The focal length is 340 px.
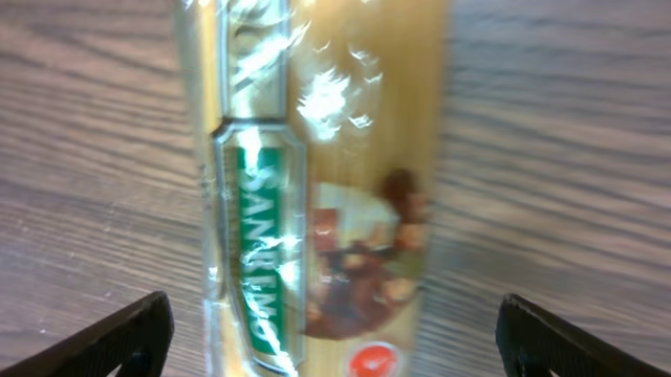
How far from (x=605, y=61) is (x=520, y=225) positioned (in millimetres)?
62

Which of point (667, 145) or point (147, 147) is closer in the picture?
point (667, 145)

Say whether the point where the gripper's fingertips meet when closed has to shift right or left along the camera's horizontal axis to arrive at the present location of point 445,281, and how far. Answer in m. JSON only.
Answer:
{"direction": "right", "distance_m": 0.047}

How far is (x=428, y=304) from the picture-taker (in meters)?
0.15

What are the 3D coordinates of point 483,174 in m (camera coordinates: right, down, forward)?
(0.057, -0.005, 0.128)

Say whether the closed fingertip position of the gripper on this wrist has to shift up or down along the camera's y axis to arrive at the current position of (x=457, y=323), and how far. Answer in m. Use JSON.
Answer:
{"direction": "down", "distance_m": 0.024}

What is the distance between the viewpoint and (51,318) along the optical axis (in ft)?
0.61

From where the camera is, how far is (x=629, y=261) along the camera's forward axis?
12.8 cm

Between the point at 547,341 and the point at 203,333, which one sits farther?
the point at 203,333

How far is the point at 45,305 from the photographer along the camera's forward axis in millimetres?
185

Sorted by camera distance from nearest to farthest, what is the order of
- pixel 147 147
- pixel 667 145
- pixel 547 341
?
pixel 547 341 < pixel 667 145 < pixel 147 147

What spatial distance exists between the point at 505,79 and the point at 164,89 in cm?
13.1

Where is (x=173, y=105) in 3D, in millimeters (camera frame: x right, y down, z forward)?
(-65, -34, 139)

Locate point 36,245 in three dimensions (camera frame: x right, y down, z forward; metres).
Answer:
(-0.153, 0.030, 0.174)

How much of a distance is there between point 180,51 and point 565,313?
0.19 m

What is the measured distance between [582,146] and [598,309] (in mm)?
68

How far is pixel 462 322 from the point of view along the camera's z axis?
0.15 metres

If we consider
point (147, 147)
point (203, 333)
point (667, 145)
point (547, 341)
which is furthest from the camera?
point (203, 333)

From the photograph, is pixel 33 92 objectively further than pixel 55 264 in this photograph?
No

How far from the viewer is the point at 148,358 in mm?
84

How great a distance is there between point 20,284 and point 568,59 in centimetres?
27.6

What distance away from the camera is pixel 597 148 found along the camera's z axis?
0.390 feet

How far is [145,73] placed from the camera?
0.451 feet

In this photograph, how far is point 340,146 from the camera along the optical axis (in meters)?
0.09

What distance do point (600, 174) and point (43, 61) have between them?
22.6 centimetres

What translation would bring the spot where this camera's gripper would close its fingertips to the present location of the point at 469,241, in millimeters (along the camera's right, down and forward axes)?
(55, -13, 41)

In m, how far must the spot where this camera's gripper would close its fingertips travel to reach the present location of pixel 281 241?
0.02
